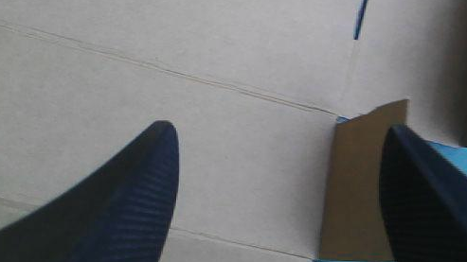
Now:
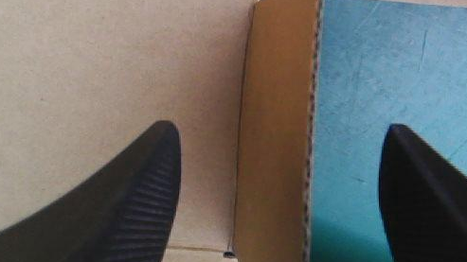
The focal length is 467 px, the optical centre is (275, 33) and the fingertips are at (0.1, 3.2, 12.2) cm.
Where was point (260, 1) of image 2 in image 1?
[344, 121]
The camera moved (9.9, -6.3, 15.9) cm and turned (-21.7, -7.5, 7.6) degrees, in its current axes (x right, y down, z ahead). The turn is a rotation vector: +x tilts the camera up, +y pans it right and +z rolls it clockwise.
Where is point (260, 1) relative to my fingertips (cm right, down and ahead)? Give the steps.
Match in image 1: (344, 121)
Lens distortion: small
Without the rotation = (344, 121) rotated by (21.7, 7.5, -7.6) degrees = (409, -72)
Disparity in x = 409 - 260 = 149 px
Pixels from centre = 409 - 275 = 134 px
Depth = (focal length * move right - pixels from centre * move ahead) / disparity = (467 * 9.9 - 134 * 15.9) / 149 = (4623.3 - 2130.6) / 149 = 2492.7 / 149 = 16.7 cm
Right of the camera = (x - centre x) * depth / focal length = (260 - 275) * 16.7 / 467 = -0.5 cm
Down from the camera = (y - centre y) * depth / focal length = (1 - 33) * 16.7 / 467 = -1.1 cm
From the fingertips = (right, down, depth) - fingertips = (-0.5, -1.1, 16.7) - (0.1, 3.2, 12.2) = (-0.6, -4.3, 4.5) cm
Would closing now pinch that exact spot? no
